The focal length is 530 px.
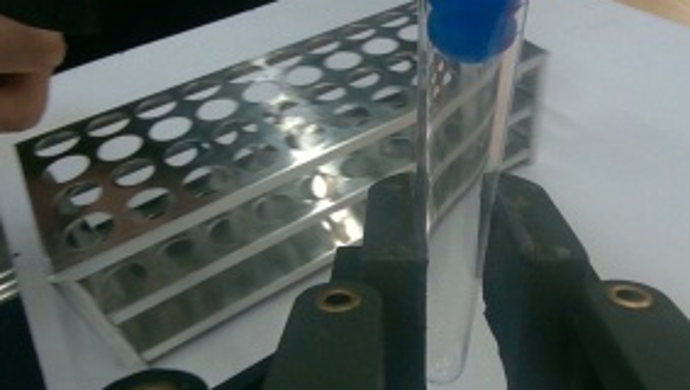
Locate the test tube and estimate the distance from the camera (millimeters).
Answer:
(459, 193), 78 millimeters

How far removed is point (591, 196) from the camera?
28.5cm

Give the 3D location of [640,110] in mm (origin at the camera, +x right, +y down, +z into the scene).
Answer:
(197, -57, 336)

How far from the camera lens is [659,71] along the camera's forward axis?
365 millimetres

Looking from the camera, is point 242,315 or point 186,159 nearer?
point 186,159

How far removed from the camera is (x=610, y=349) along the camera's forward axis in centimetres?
6.0

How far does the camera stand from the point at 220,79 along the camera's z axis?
11.35 inches

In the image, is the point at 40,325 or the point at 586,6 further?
the point at 586,6

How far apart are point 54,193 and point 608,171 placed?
0.925 feet

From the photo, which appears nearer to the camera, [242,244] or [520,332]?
[520,332]

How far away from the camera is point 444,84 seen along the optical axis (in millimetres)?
66

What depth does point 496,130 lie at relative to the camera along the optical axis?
7.1 centimetres

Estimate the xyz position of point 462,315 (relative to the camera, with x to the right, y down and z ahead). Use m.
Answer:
(0.022, 0.023, 0.097)

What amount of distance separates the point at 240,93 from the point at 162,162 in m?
0.055

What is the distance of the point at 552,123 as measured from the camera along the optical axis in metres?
0.339

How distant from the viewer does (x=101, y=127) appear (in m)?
0.272

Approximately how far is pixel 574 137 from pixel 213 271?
0.231 metres

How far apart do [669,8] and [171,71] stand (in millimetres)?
450
